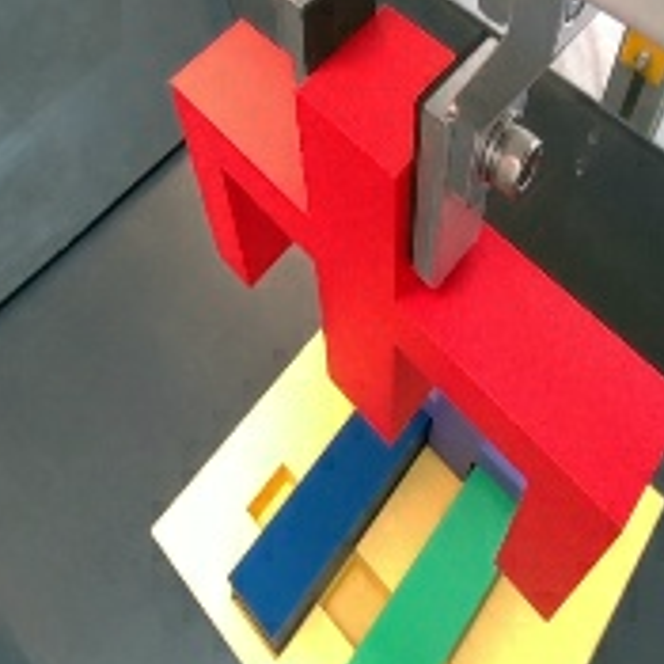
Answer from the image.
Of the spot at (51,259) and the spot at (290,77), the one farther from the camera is the spot at (51,259).
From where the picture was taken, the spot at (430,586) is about 324 mm away.
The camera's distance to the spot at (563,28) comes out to 95 mm.
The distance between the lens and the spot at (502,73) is 106 mm.
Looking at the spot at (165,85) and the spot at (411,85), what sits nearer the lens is the spot at (411,85).
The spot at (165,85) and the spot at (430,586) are 418 mm apart.
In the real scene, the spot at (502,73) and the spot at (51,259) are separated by 496 mm, point to point.
